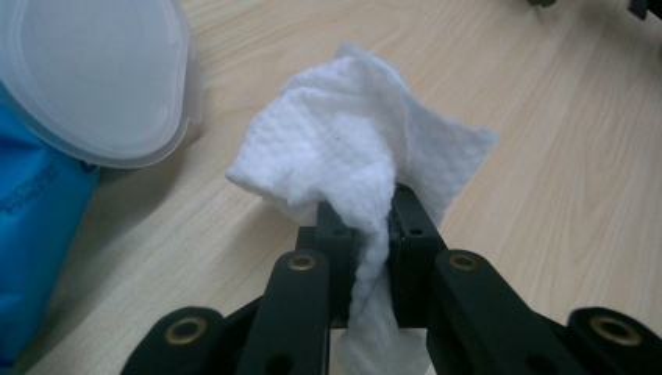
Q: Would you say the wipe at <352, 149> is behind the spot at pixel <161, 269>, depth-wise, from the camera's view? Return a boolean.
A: false
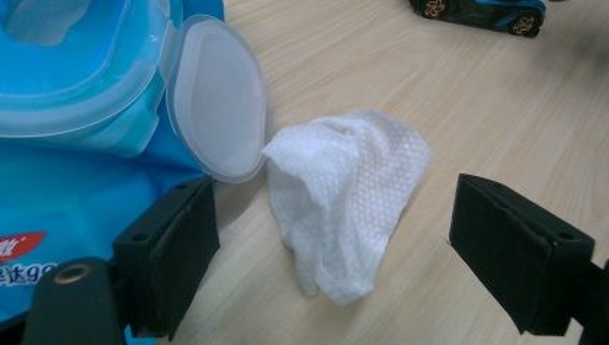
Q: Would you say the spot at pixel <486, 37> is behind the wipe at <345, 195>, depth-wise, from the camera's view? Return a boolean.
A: true
